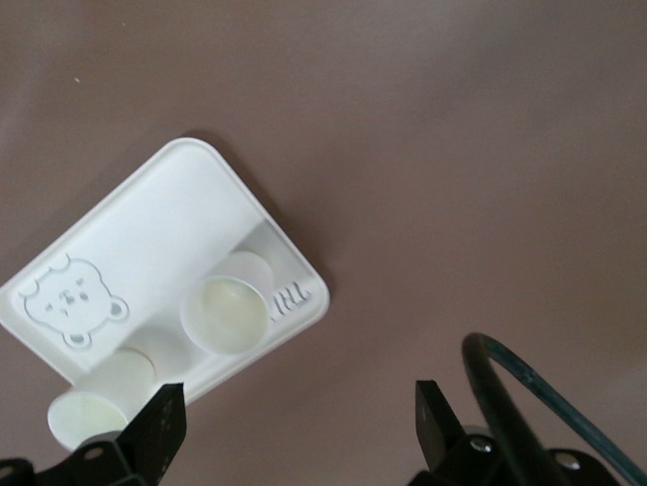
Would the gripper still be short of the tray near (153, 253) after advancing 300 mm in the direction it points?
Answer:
no
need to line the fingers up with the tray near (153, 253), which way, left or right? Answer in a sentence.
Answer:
The tray near (153, 253) is positioned to the gripper's left.
